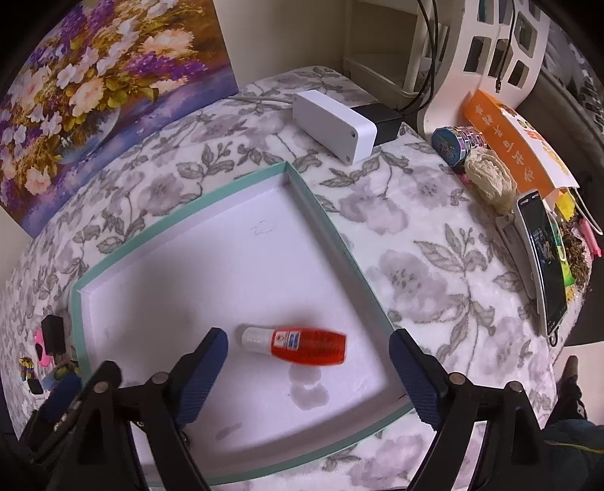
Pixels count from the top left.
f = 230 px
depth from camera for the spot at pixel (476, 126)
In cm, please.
24.1

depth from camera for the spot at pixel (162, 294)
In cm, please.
19.2

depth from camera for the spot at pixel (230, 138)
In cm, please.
26.0

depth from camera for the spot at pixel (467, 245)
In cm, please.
19.9

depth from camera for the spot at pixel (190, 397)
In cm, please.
6.8

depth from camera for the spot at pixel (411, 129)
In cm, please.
26.3

